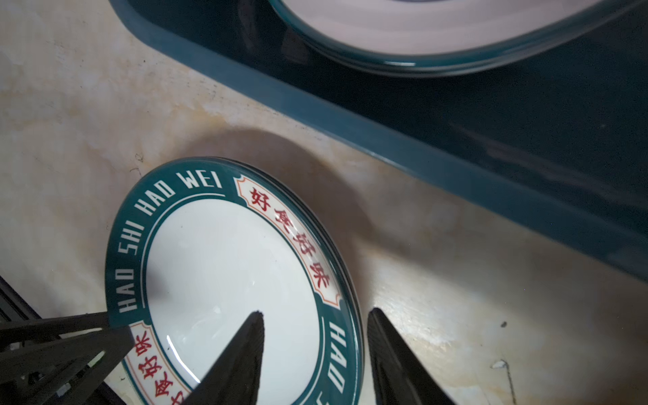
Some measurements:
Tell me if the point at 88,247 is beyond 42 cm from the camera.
no
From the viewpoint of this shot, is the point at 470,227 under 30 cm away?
yes
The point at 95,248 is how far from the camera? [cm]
23.3 cm
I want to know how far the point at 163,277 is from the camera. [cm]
18.2 cm
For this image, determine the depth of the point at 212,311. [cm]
17.1 cm
